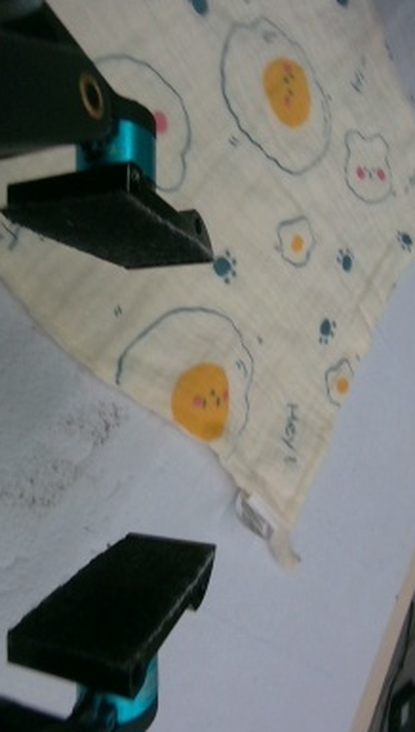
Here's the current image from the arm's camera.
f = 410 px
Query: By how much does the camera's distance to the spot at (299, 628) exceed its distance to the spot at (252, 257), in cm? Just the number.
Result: 3.6
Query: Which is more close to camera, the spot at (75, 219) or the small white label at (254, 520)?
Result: spot at (75, 219)
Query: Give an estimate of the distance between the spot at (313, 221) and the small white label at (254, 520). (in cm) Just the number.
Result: 17.1
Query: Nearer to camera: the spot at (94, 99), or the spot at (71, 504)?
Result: spot at (94, 99)
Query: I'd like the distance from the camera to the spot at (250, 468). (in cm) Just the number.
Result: 21.7
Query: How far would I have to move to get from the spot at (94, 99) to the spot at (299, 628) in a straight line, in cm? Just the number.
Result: 28.0
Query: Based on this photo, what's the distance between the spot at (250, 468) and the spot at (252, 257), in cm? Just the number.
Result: 10.9
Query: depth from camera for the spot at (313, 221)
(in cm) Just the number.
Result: 24.1
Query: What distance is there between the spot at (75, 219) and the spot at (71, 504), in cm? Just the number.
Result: 12.0
